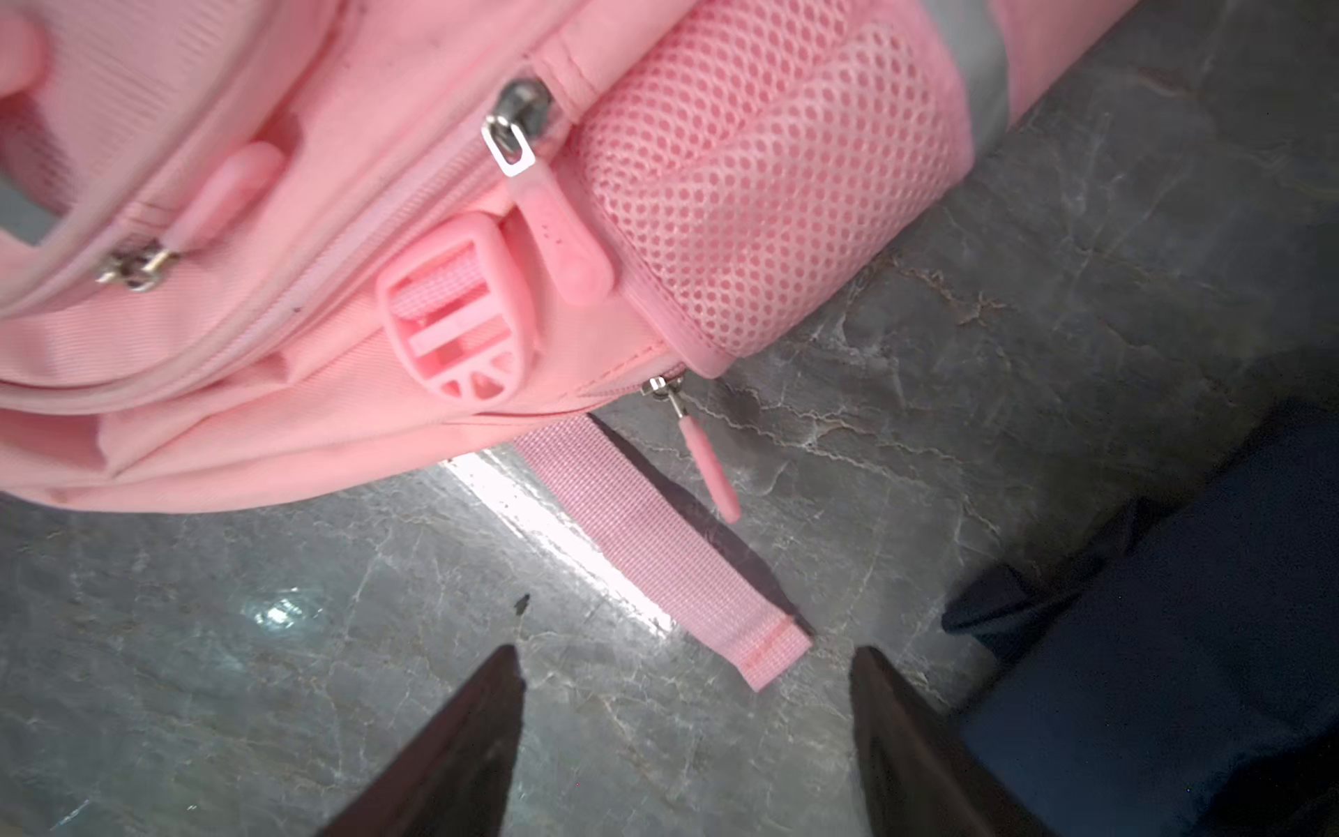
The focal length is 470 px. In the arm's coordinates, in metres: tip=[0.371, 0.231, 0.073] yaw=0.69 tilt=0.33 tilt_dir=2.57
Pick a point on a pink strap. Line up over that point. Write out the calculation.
Pink strap: at (653, 552)
Where the gripper would land: (695, 548)
Error right in the image ≈ -0.015 m
Error up in the image ≈ -0.002 m
Image right, in the arm's axes = (cos(yaw), sin(yaw)) = (cos(0.69), sin(0.69)) = (0.771, 0.637)
Image up, in the arm's axes = (-sin(yaw), cos(yaw)) = (-0.637, 0.771)
Move = error right · image right + error up · image up = -0.015 · (0.771, 0.637) + (-0.002) · (-0.637, 0.771) = (-0.010, -0.011) m
New position = tip + move = (0.371, 0.231) + (-0.010, -0.011) = (0.361, 0.220) m
Distance to move = √((-0.010)² + (-0.011)²) = 0.015 m
Lined up before moving (within 0.02 m)? 0.015 < 0.02, so yes
